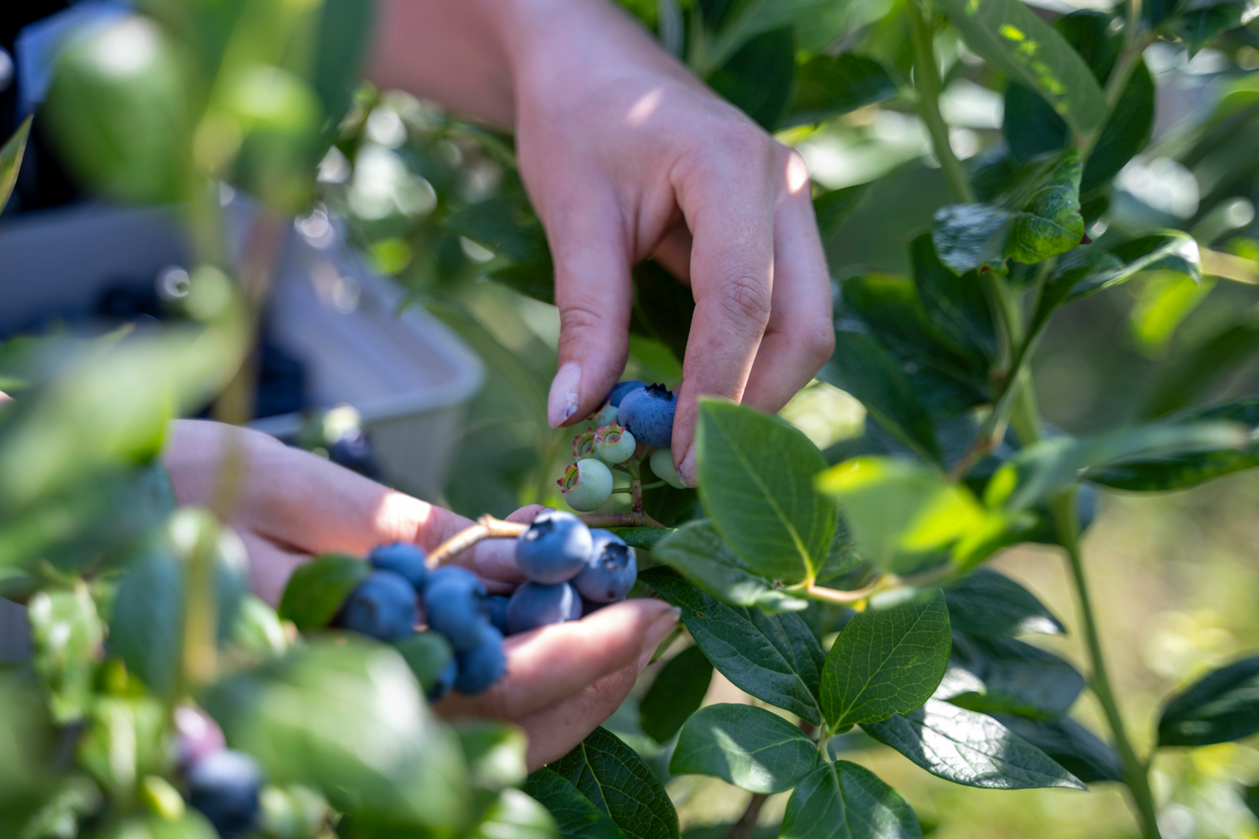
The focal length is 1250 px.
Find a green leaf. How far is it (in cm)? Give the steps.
Position in the image: (348, 732)
Edge pixels: (232, 677), (469, 792)
Apparent size = sqrt((469 - 232)**2 + (792 - 677)**2) = 263 px
Real size ~ 4.0 cm
Depth = focal length * real size / apparent size = 1250 * 4.0 / 263 = 19.0 cm
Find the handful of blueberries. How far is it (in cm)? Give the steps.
Position in the image: (482, 615)
Edge pixels: (341, 625), (633, 562)
Apparent size = sqrt((633 - 341)**2 + (625 - 562)**2) = 299 px
Real size ~ 6.0 cm
Depth = focal length * real size / apparent size = 1250 * 6.0 / 299 = 25.1 cm
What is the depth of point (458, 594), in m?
0.243
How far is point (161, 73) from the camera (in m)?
0.179
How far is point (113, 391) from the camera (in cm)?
17.6
